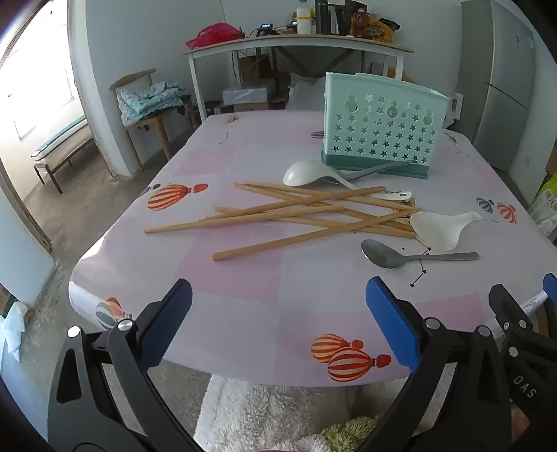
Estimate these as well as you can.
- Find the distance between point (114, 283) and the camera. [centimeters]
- Approx. 16.5 centimeters
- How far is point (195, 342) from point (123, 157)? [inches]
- Approx. 60.5 inches
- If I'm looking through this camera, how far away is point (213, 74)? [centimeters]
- Approx. 168.2 centimeters
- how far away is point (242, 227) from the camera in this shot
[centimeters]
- Approx. 21.5 centimeters
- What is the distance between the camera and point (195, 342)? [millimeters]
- Approx. 131 millimeters
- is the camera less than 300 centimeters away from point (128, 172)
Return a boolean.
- True
